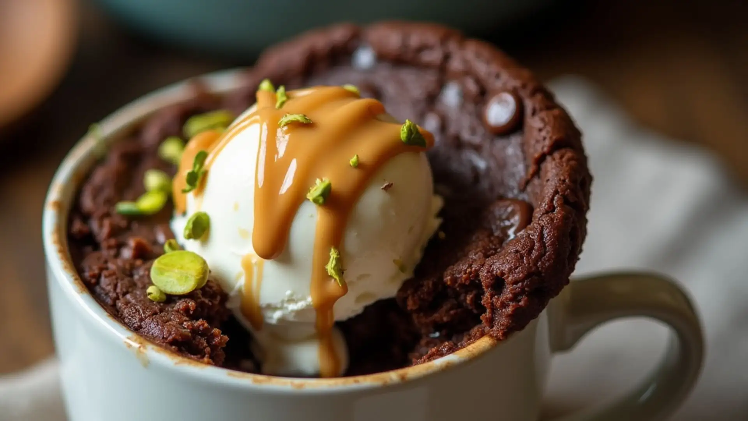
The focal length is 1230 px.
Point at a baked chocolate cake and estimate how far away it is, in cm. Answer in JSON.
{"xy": [469, 165], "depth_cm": 26.0}
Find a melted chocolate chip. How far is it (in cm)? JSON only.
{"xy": [509, 217], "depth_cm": 24.3}
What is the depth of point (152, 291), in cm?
23.5
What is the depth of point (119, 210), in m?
0.260
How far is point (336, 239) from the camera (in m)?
0.231
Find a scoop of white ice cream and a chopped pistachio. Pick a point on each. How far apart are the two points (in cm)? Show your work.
Scoop of white ice cream: pixel (290, 273), depth ≈ 23.4 cm
Chopped pistachio: pixel (179, 273), depth ≈ 23.6 cm
Difference across the image ≈ 2.1 cm
Depth difference = 23.6 - 23.4 = 0.2 cm
Straight-line distance = √(difference across the image² + depth difference²) = √(2.1² + 0.2²) = 2.1 cm
